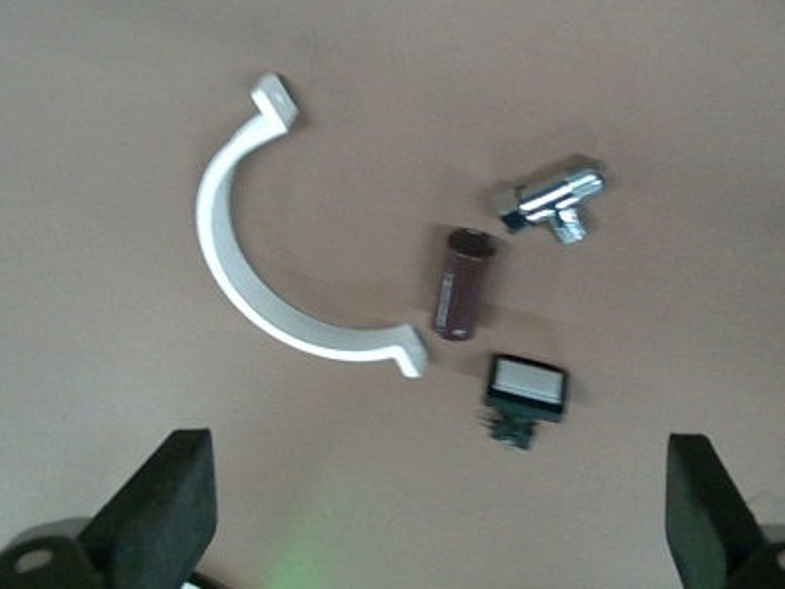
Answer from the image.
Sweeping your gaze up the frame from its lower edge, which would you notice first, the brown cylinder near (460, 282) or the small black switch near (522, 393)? The small black switch
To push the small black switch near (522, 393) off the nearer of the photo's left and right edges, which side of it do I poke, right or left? Left
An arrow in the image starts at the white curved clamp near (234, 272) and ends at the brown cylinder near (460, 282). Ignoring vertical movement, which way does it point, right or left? Right
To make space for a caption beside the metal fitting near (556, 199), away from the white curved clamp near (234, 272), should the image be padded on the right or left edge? Right
